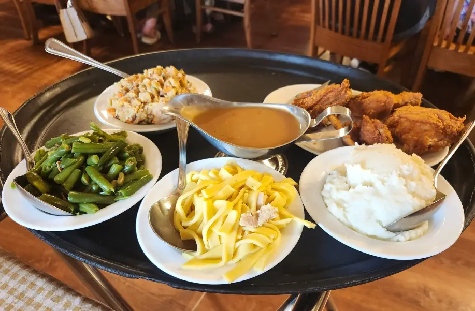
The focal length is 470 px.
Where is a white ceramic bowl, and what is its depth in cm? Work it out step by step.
Pixel: (174, 255)
Opposite edges: (137, 234), (303, 215)
Span in pixels = √((303 − 137)² + (234 − 215)²) = 167 px
Real span ≈ 16.7 cm
Distance = focal length × real span ÷ span in pixels = 470 × 16.7 ÷ 167 = 47.0 cm
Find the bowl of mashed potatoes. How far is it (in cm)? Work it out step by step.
Pixel: (378, 201)
Opposite edges: (302, 173), (461, 231)
Span in pixels = √((461 − 302)² + (231 − 173)²) = 169 px
Real span ≈ 17.5 cm
Distance = focal length × real span ÷ span in pixels = 470 × 17.5 ÷ 169 = 48.7 cm
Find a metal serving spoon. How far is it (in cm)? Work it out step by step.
Pixel: (169, 202)
Opposite edges: (167, 243), (182, 120)
Span in pixels = √((182 − 167)² + (243 − 120)²) = 124 px
Real span ≈ 13.1 cm
Distance = focal length × real span ÷ span in pixels = 470 × 13.1 ÷ 124 = 49.7 cm
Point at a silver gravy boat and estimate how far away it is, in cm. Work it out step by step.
Pixel: (303, 117)
Opposite edges: (161, 110), (348, 132)
Span in pixels = √((348 − 161)² + (132 − 110)²) = 188 px
Real span ≈ 23.1 cm
Distance = focal length × real span ÷ span in pixels = 470 × 23.1 ÷ 188 = 57.8 cm
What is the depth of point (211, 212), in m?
0.481
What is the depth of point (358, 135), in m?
0.606
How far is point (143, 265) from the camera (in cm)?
47.0
